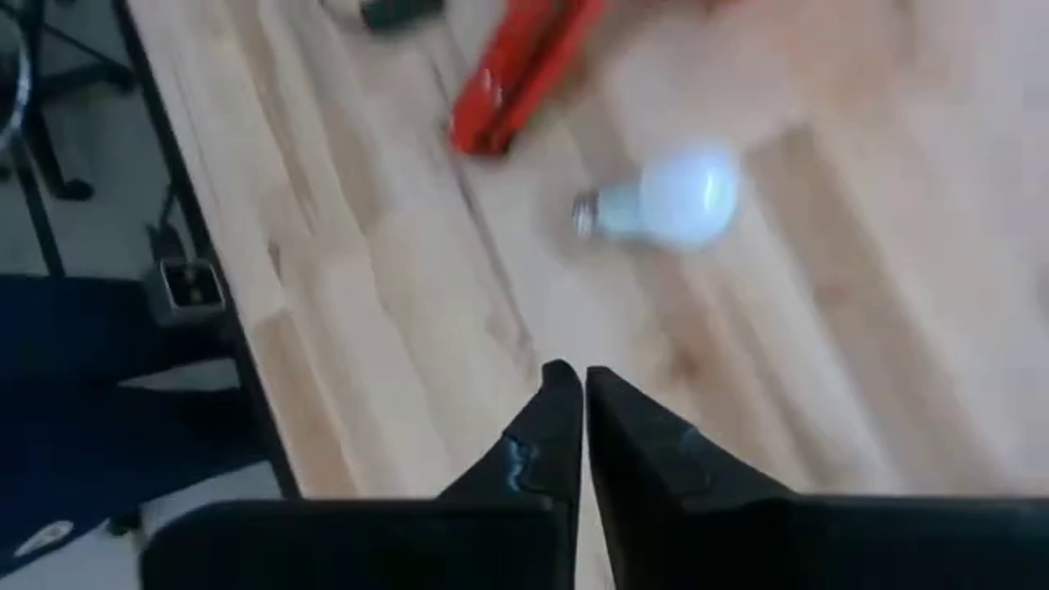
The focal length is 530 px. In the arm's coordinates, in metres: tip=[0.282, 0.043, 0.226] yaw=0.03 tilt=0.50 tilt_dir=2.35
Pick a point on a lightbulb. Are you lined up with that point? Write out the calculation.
Lightbulb: pixel (672, 210)
Where the gripper would land: (680, 327)
Error right in the picture ≈ 0.001 m
Error up in the picture ≈ 0.065 m
Picture right, in the arm's axes = (cos(yaw), sin(yaw)) = (cos(0.03), sin(0.03)) = (1.000, 0.030)
Picture up, in the arm's axes = (-sin(yaw), cos(yaw)) = (-0.030, 1.000)
Move = error right × picture right + error up × picture up = 0.001 × (1.000, 0.030) + 0.065 × (-0.030, 1.000) = (-0.001, 0.065) m
New position = tip + move = (0.282, 0.043) + (-0.001, 0.065) = (0.281, 0.108) m
Length of the move = √((-0.001)² + 0.065²) = 0.065 m
Lined up (within 0.02 m)? 0.065 ≥ 0.02, so no
